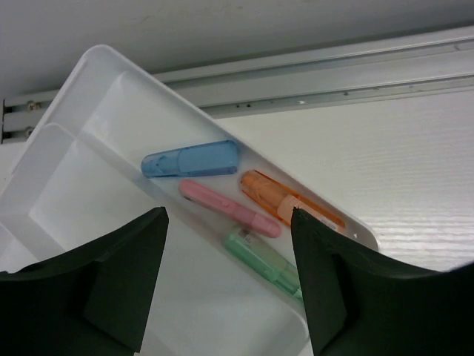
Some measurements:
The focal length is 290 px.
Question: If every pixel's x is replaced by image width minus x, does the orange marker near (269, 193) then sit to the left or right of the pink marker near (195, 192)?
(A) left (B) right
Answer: A

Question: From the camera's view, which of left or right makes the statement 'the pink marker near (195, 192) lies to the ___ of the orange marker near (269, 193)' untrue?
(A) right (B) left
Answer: A

